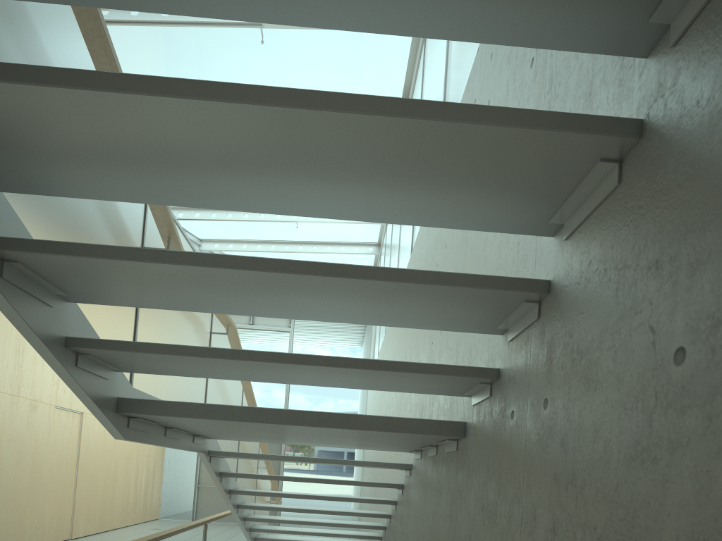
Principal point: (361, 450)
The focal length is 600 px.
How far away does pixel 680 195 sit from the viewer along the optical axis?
1.01 m

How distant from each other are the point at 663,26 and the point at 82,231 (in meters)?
1.91

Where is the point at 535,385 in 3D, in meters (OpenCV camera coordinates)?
(0.50, -0.18, 1.70)

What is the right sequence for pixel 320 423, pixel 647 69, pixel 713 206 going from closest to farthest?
pixel 713 206 < pixel 647 69 < pixel 320 423

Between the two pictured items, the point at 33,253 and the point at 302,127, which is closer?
the point at 302,127

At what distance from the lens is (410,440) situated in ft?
10.0

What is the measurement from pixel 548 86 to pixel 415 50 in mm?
6049

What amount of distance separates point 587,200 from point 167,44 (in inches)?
279

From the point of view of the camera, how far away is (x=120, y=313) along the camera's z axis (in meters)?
2.60

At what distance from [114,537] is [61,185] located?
31.3 feet

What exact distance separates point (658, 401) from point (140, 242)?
2491mm

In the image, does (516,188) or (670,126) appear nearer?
(670,126)

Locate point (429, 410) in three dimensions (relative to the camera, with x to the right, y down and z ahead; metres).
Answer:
(0.43, -0.25, 3.76)

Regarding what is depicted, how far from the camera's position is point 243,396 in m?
5.92

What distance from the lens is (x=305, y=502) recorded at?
14.3 meters

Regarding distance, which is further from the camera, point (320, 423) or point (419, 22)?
point (320, 423)

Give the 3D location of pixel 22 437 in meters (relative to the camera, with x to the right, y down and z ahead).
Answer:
(-4.42, -0.16, 7.82)

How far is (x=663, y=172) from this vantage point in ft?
3.50

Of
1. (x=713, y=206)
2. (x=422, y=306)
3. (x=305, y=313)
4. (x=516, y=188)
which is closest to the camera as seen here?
(x=713, y=206)

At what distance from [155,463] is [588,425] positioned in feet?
43.6

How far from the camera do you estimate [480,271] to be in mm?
2546

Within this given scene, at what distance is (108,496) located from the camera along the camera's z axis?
10.9 m

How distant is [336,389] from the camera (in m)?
14.5
